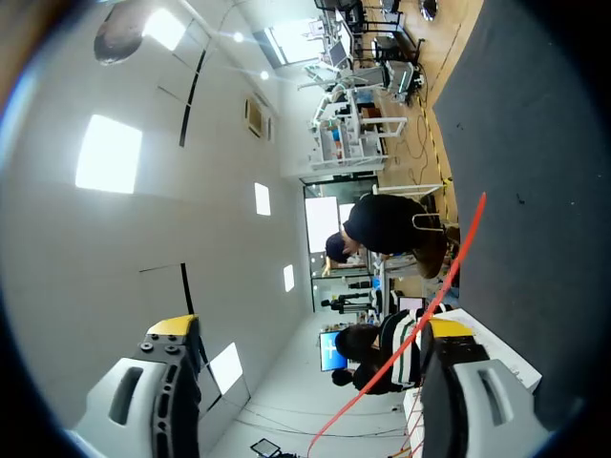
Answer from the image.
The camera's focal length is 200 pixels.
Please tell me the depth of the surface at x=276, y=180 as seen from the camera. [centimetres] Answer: 448.2
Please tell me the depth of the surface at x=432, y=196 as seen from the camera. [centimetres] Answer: 195.5
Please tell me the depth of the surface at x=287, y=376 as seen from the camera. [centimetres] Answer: 303.8
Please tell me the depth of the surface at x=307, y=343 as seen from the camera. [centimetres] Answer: 427.5
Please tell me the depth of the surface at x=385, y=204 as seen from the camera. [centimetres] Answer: 120.8
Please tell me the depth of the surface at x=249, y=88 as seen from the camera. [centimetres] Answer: 316.5
